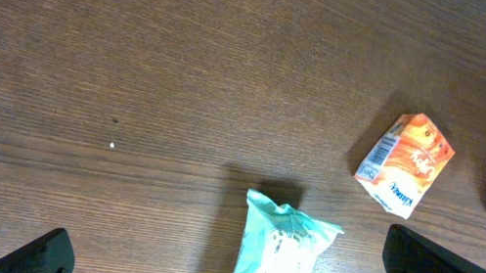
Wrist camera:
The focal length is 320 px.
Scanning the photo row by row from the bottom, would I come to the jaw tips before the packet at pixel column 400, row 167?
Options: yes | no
yes
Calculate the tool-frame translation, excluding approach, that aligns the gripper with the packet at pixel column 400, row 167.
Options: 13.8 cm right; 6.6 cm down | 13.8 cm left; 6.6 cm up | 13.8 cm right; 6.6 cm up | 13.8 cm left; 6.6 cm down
13.8 cm right; 6.6 cm down
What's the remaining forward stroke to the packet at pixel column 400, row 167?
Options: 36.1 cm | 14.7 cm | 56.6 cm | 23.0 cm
14.7 cm
